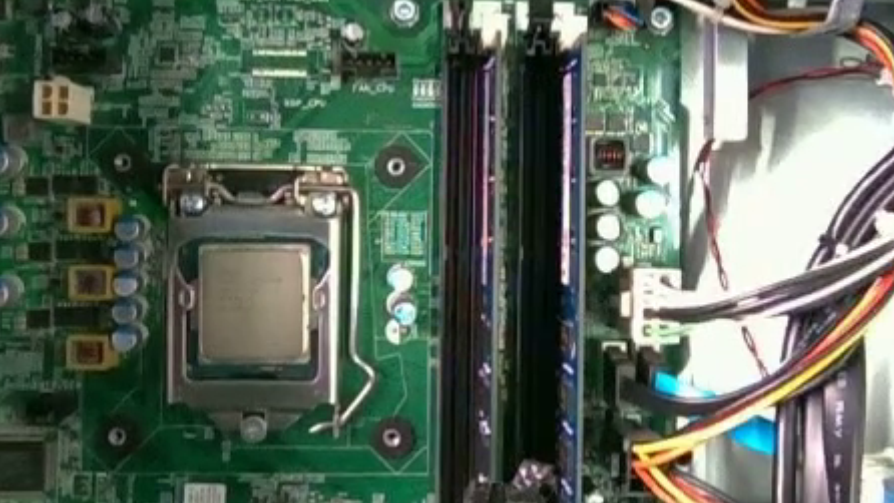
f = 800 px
Robot gripper fingers open to 8 centimetres: is the CPU socket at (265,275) too wide to fit between them?
Answer:
no
Would the CPU socket have to shift to the right or to the left to be centred horizontally in the shot?
Answer:
right
